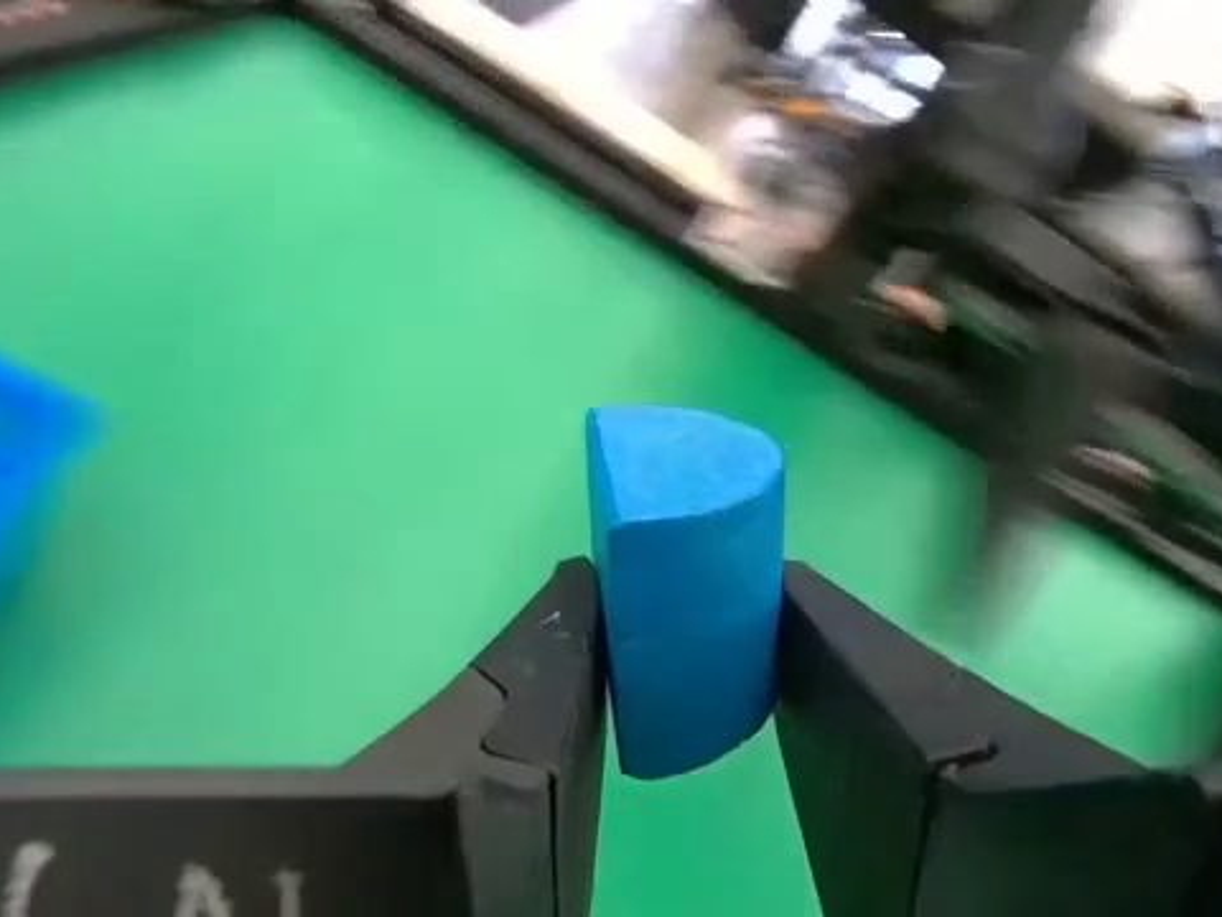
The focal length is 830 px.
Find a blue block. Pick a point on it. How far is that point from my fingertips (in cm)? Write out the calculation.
Where the fingertips would meet: at (683, 611), depth ≈ 11.0 cm
Blue block: at (678, 599), depth ≈ 8.4 cm
Forward = object depth - fingertip depth = 8.4 - 11.0 = -2.6 cm
Right of the fingertips ≈ -0.3 cm
Down from the fingertips ≈ -0.6 cm
Distance = √(forward² + right² + down²) = √((-2.6)² + (-0.3)² + (-0.6)²) = 2.7 cm
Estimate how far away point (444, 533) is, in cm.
29.6
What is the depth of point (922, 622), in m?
0.383
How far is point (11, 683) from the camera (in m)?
0.206
